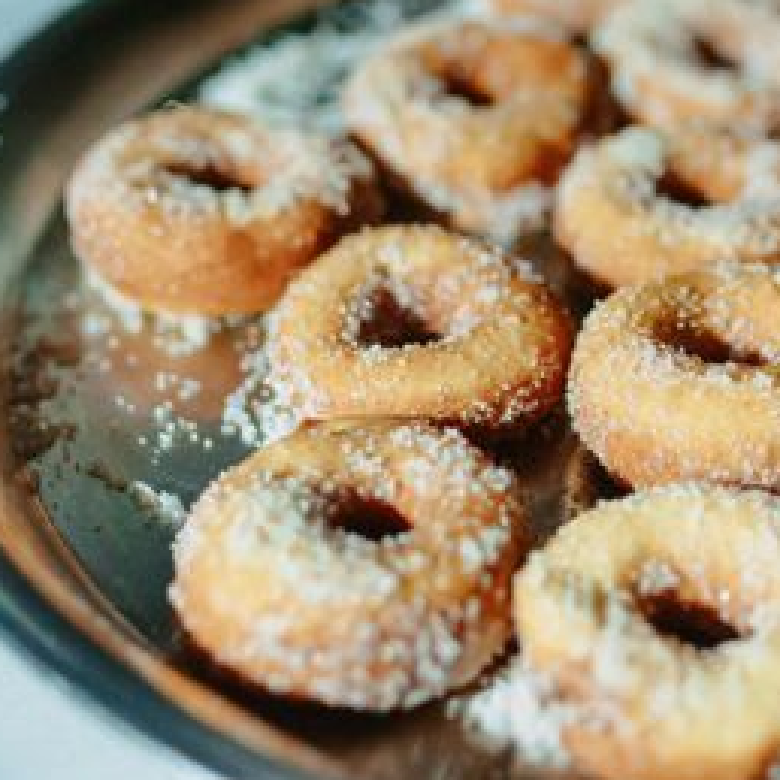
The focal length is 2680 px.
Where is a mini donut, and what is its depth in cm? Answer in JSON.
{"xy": [355, 566], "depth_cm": 39.9}
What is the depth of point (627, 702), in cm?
38.4
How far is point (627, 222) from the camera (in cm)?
47.4
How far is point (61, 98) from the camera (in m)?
0.520
